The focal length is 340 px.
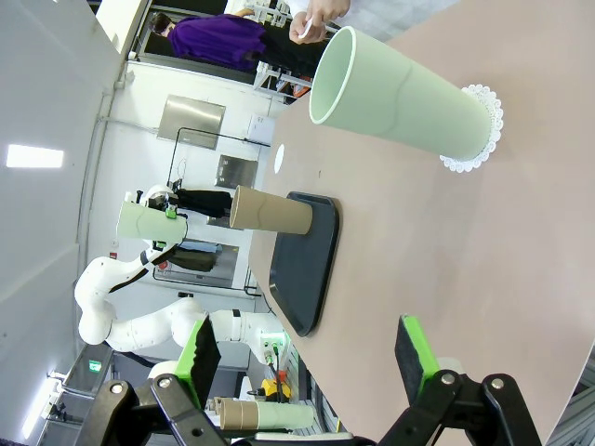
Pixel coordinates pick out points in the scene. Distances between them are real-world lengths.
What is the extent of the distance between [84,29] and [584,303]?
376.4cm

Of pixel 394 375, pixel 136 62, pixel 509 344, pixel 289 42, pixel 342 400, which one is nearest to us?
pixel 509 344

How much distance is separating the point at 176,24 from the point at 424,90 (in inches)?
95.91

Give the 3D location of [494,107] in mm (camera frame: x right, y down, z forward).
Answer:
(185, -120, 274)

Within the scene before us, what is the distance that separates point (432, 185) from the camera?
13.96 inches

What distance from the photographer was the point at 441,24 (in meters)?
0.359

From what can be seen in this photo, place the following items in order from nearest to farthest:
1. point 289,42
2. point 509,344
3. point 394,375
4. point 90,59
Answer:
point 509,344, point 394,375, point 289,42, point 90,59

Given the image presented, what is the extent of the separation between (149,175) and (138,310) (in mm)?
1857

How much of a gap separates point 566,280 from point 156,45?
203.97 inches

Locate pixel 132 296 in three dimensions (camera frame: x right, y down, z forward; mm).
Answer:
(-2333, 891, 4187)

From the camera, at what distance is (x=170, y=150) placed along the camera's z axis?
4.121 metres

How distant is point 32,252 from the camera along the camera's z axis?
242.0 centimetres

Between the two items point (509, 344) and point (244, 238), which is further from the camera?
point (244, 238)

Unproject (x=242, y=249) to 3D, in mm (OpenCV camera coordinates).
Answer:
(-827, 240, 4595)

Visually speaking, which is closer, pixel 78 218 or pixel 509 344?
pixel 509 344

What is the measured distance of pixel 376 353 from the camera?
0.402 metres

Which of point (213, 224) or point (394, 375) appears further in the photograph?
point (213, 224)

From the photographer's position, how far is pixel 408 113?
0.812ft

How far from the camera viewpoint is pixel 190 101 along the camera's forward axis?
4146mm

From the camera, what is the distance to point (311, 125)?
81.2cm

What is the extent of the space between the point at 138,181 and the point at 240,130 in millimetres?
1529

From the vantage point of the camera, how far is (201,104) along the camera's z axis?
418.9 centimetres

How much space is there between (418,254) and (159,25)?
8.803ft
